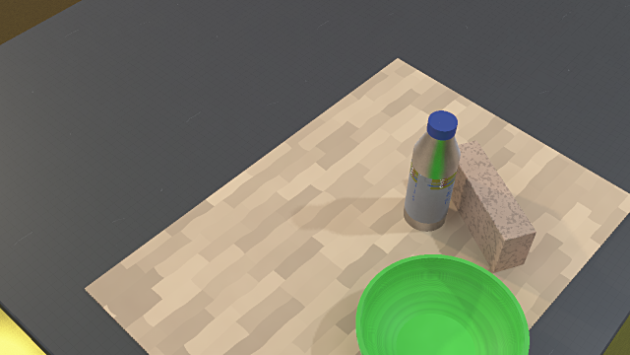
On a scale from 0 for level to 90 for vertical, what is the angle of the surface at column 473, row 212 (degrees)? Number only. 90
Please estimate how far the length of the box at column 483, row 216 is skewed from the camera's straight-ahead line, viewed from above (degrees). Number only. 19
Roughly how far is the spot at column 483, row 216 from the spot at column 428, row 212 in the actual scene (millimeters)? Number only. 60
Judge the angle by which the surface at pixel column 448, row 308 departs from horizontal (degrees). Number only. 26
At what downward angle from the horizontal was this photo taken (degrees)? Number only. 49
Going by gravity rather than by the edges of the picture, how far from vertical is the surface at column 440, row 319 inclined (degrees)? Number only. 89
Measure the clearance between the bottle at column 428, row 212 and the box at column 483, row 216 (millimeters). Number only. 14
